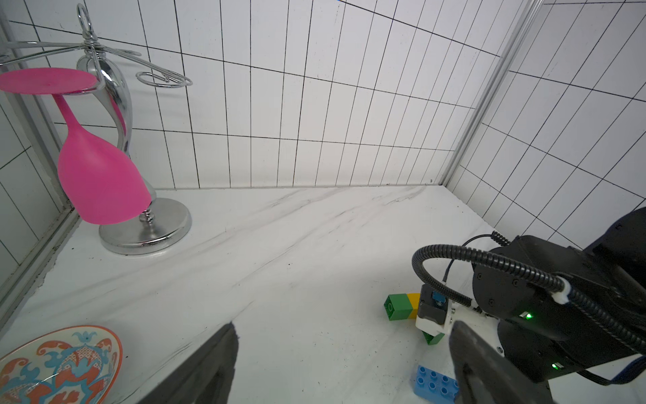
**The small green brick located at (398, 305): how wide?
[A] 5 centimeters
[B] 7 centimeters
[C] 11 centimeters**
[A] 5 centimeters

